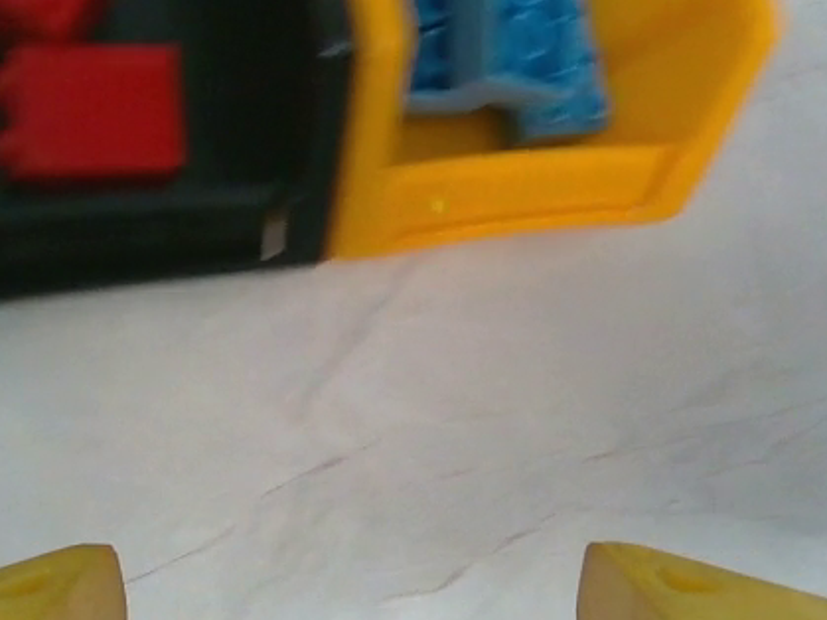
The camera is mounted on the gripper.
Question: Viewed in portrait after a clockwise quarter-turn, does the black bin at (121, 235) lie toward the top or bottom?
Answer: top

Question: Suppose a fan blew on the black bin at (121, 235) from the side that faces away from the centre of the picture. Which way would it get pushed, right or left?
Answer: right

